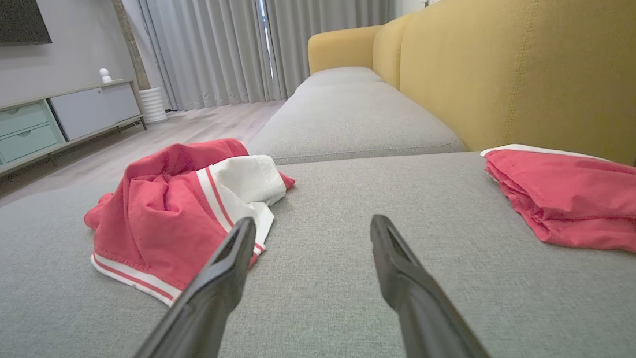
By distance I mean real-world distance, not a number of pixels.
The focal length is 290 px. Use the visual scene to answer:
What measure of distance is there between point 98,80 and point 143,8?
1.287m

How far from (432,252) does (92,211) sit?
375 millimetres

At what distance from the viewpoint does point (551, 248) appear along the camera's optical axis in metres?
0.241

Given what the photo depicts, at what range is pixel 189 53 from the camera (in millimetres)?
3590

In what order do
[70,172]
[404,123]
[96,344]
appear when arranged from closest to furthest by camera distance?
[96,344]
[404,123]
[70,172]

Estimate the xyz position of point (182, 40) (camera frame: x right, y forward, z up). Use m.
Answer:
(-1.667, 3.534, 1.693)

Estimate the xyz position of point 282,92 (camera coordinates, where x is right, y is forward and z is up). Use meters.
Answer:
(-0.463, 3.728, 1.108)

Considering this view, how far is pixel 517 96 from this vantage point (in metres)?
0.555

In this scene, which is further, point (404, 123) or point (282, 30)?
point (282, 30)

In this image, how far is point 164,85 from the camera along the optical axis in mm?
3743

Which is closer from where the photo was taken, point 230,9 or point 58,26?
point 58,26

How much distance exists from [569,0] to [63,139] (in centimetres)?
270.4

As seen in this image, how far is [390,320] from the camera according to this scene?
0.192 meters

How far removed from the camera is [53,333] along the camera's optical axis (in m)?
0.204

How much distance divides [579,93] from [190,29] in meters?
3.939

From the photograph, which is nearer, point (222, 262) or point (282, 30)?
point (222, 262)

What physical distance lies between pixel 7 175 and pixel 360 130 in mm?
2557

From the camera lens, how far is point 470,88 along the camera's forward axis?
68.7cm

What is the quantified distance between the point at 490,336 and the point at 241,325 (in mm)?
170

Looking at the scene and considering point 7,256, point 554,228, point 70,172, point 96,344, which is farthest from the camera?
point 70,172

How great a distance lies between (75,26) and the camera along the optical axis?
2.511 m

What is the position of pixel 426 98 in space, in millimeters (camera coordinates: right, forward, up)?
(388, 1058, 288)

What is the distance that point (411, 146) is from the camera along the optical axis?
64.0 cm
